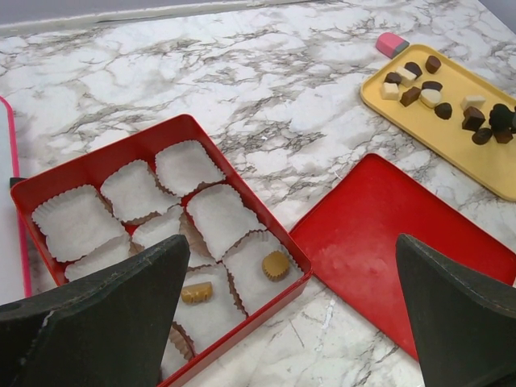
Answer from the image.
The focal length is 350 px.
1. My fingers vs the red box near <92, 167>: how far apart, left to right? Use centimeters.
left by 23.2 centimeters
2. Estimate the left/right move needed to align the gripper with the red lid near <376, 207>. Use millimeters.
right by 101 millimeters
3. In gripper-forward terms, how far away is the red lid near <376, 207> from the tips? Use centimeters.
20.8 centimeters
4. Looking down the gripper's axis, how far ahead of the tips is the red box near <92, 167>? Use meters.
0.195 meters
